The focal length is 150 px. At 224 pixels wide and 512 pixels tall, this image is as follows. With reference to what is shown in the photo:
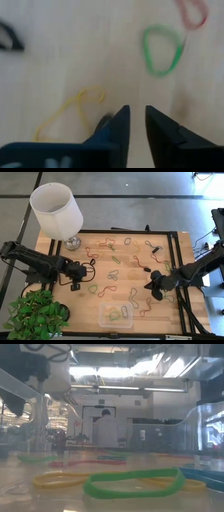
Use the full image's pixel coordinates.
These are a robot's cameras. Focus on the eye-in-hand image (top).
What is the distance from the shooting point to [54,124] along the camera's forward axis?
0.192 metres

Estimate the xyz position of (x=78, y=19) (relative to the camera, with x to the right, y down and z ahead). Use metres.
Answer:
(-0.042, -0.079, 0.189)

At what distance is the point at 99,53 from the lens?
191 millimetres

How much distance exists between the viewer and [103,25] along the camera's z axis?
19.0 centimetres

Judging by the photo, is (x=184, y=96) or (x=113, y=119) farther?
(x=184, y=96)

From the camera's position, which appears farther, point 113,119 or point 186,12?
point 186,12

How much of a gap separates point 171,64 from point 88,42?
0.361ft

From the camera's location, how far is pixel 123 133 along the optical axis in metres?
0.066

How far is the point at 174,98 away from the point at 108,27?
0.125 metres

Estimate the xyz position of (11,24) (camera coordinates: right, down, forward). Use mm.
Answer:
(-121, -72, 187)

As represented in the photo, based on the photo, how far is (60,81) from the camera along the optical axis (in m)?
0.191

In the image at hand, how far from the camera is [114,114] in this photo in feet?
0.635

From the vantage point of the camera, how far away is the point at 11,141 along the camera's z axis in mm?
191

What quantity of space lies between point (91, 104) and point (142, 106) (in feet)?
0.212

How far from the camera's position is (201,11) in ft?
0.632

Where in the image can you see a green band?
(162, 50)
